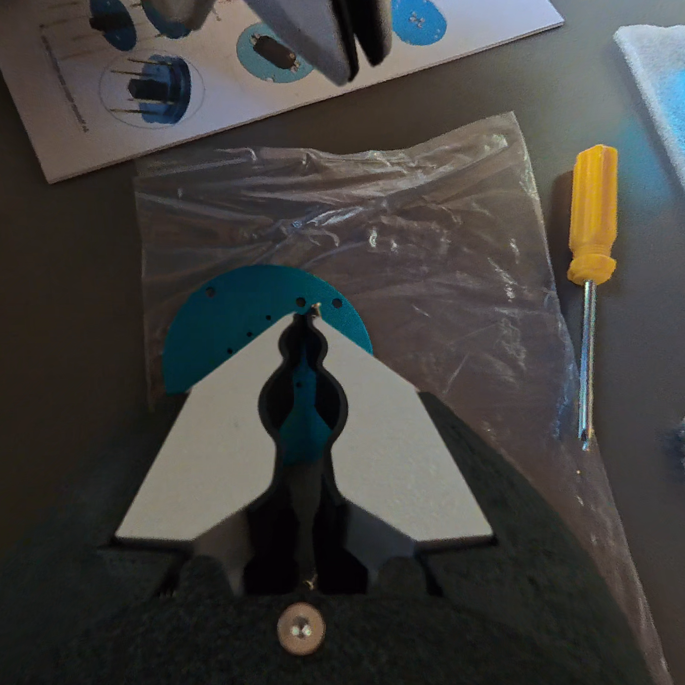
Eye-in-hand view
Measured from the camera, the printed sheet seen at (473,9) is 233 millimeters away.
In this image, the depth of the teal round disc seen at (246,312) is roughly 151 millimeters.
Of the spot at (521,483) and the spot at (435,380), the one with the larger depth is the spot at (435,380).
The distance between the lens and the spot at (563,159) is 213 millimeters.
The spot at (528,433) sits 164 millimeters from the camera.
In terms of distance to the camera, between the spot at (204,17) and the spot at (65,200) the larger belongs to the spot at (65,200).
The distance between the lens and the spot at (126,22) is 187 millimeters.
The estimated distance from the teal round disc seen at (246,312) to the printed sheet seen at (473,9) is 219 millimeters.
